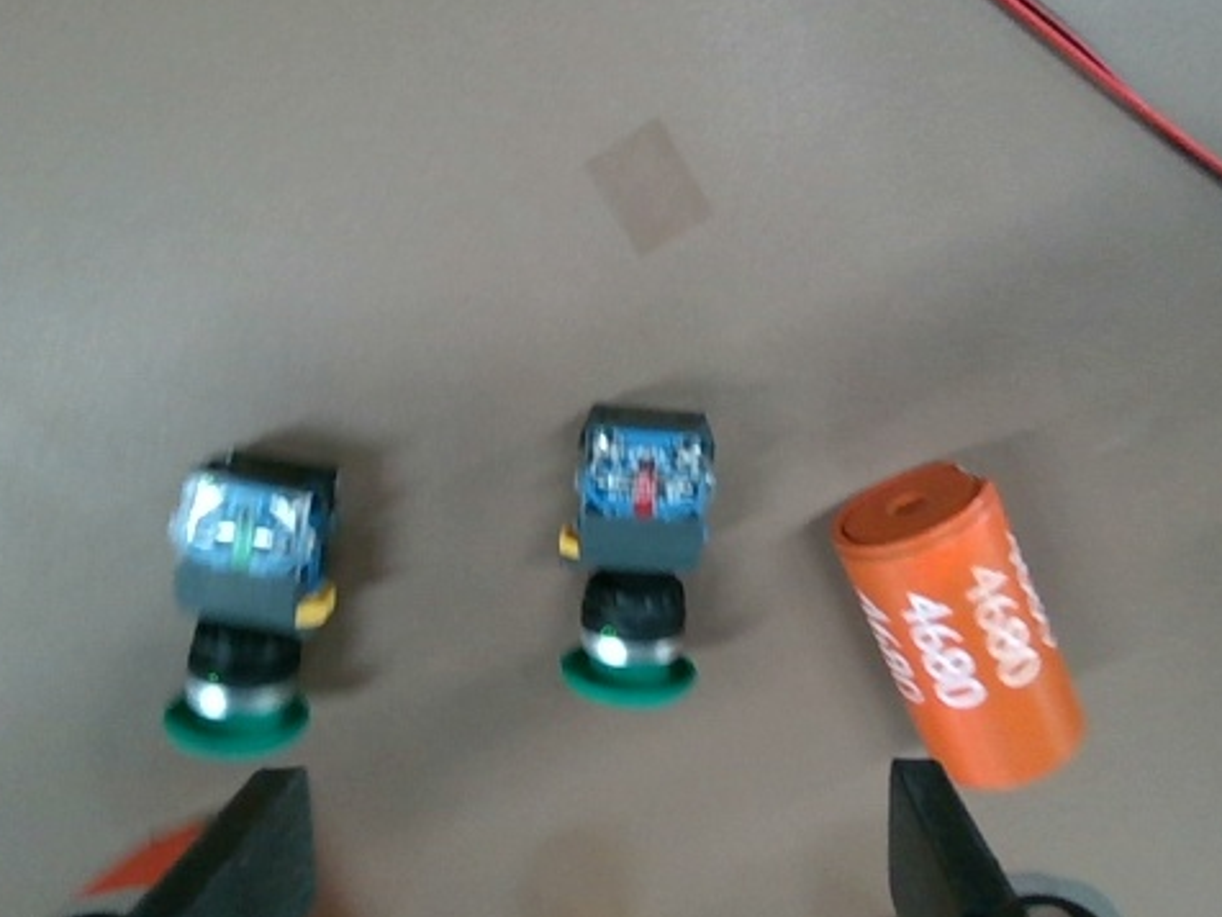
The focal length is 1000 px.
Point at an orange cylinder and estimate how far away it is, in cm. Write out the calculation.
Pixel: (925, 543)
Opposite edges: (897, 475), (1029, 779)
Size in pixels = √((1029 − 897)² + (779 − 475)²) = 331 px
True size ≈ 8.9 cm
Depth = focal length × true size ÷ size in pixels = 1000 × 8.9 ÷ 331 = 26.9 cm
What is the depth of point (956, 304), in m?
0.278
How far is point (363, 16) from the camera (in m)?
0.256
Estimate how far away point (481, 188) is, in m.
0.267
